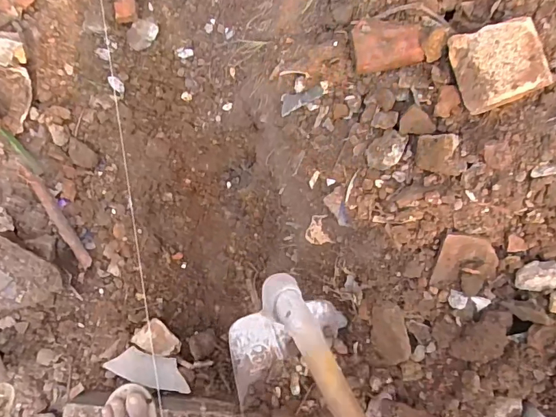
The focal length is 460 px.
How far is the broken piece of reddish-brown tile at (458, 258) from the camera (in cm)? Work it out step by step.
Edges: (435, 263), (498, 262)
Actual size ≈ 9.4 cm
Size in pixels = √((498 - 435)² + (263 - 262)²) = 63 px
Depth = focal length × actual size / size in pixels = 460 × 9.4 / 63 = 68.6 cm
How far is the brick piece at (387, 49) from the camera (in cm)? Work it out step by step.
Edges: (352, 46), (422, 46)
Actual size ≈ 10.5 cm
Size in pixels = 422 - 352 = 70 px
Depth = focal length × actual size / size in pixels = 460 × 10.5 / 70 = 69.0 cm
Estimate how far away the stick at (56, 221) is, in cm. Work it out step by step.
Edges: (25, 167), (89, 268)
Actual size ≈ 23.0 cm
Size in pixels = √((89 - 25)² + (268 - 167)²) = 120 px
Depth = focal length × actual size / size in pixels = 460 × 23.0 / 120 = 88.2 cm
